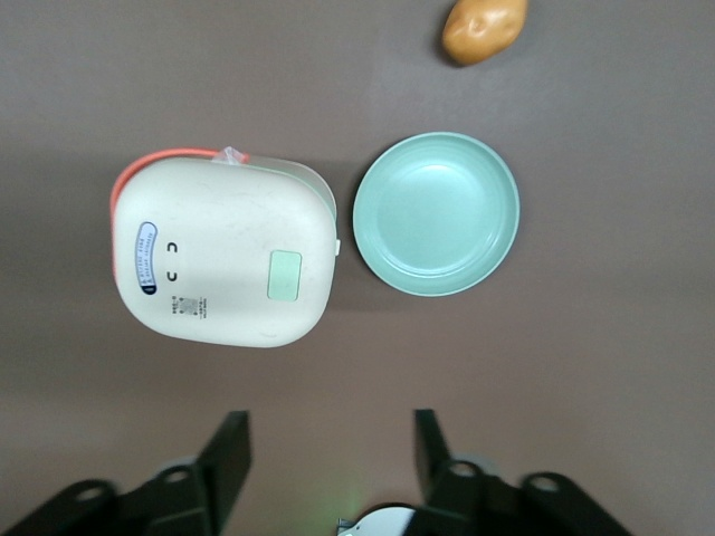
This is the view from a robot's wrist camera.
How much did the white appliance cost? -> I can't tell its price from the photo.
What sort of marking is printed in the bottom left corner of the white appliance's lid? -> A small QR-code-like pattern
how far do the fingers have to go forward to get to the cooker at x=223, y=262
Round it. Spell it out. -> twenty-one centimetres
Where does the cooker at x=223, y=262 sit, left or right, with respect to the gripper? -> left
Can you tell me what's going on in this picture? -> Seen from above, a white appliance with an orange-red handle sits beside a round mint-green plate on a plain grayish-brown surface, with a potato-like object at the top edge and black gripper jaws at the bottom.
